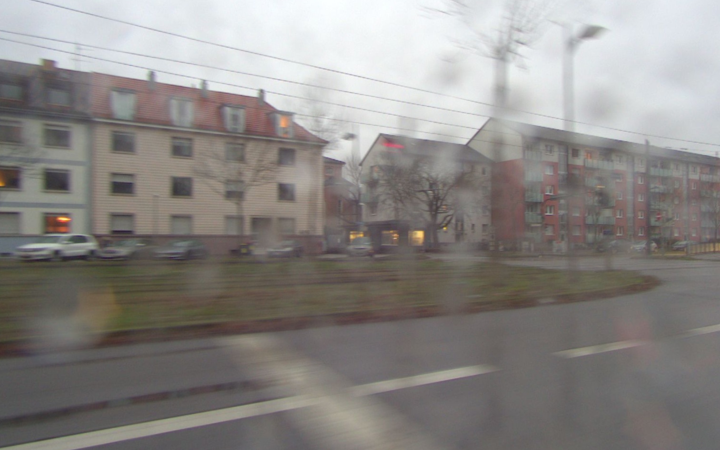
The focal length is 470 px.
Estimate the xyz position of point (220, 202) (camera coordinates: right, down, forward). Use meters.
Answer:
(-11.67, -1.83, 39.19)

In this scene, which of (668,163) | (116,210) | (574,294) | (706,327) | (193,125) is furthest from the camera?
(668,163)

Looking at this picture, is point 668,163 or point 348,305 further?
point 668,163

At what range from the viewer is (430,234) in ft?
198

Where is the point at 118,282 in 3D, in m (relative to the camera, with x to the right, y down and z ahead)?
(-6.01, 1.36, 11.70)

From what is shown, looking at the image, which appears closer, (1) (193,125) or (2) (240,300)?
(2) (240,300)

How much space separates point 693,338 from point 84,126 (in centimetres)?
3833

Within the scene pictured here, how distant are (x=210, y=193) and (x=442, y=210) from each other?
107 feet

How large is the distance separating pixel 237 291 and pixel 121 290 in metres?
2.60

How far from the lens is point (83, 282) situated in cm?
1138

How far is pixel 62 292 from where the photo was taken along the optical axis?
9.59 metres

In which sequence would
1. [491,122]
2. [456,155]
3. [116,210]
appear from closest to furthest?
1. [491,122]
2. [116,210]
3. [456,155]

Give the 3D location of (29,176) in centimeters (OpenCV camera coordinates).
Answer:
(-2300, -321, 3287)

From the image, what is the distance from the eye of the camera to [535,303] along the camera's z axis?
9.53 m

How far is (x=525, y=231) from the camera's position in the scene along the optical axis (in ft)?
200

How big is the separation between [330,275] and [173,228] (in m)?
27.9

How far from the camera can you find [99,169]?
34.9m

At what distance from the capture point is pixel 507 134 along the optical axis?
6253cm

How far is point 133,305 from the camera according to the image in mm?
7608

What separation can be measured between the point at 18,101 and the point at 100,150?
5704 mm

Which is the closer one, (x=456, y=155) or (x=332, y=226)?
(x=456, y=155)

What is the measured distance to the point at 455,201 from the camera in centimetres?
5160

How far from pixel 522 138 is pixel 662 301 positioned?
56484 mm
